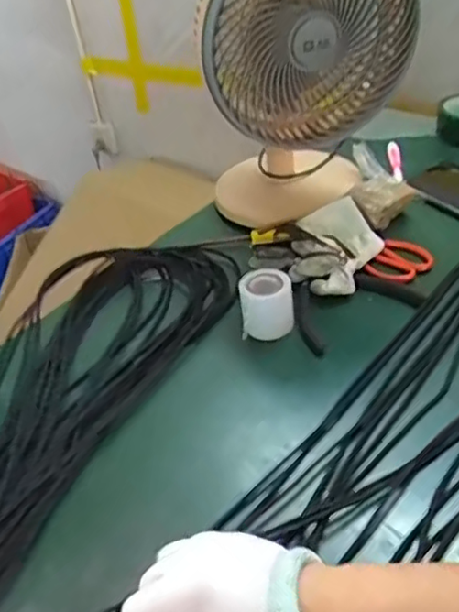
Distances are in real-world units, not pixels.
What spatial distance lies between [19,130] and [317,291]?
1844 millimetres

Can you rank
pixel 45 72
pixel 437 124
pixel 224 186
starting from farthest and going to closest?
pixel 45 72, pixel 437 124, pixel 224 186

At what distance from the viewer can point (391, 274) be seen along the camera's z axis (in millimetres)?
703

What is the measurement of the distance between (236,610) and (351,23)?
24.21 inches

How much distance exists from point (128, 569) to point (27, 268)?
1.305 metres

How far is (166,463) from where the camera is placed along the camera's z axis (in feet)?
1.766

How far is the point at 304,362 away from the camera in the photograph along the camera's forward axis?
62.2 cm

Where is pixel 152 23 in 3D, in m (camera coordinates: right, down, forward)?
(-0.197, -0.725, 1.641)

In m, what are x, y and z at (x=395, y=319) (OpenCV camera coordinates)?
(0.167, 0.013, 0.660)

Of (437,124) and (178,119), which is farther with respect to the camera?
(178,119)

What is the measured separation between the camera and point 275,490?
1.671 feet

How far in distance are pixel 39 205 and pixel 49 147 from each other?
26.6cm

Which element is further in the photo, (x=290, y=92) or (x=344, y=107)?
(x=344, y=107)

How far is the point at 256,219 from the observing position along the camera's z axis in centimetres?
81.4

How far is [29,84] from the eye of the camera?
2065 mm

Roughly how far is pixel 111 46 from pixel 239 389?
4.728ft

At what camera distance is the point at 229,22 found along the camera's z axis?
0.643 metres

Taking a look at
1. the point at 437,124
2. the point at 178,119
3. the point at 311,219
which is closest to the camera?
the point at 311,219

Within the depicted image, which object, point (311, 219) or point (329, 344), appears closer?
point (329, 344)

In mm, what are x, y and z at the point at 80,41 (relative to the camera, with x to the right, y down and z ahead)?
(-420, -743, 1791)

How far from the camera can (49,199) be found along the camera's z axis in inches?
91.82

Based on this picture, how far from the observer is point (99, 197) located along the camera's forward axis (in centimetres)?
159.1

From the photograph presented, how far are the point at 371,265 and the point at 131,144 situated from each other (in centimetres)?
137.6
